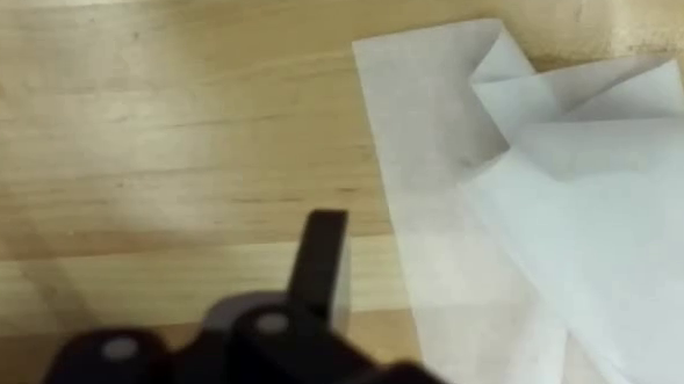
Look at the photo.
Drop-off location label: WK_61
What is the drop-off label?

The drop-off label is WK_61.

Guess how far the paper towel at (646, 254) is from the lens. Roughly is fine. Write numbers in words.

two hundred seventy-two millimetres

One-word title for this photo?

Workbench

If you stretched a string from the paper towel at (646, 254) straight to the point at (528, 284), how long would it be? Roughly is fine. Write numbers in words.

forty-one millimetres

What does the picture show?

A folded, thin white sheet lies on a light wooden surface, with a blurry black gripper in the foreground.

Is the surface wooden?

Yes, the surface is wooden.

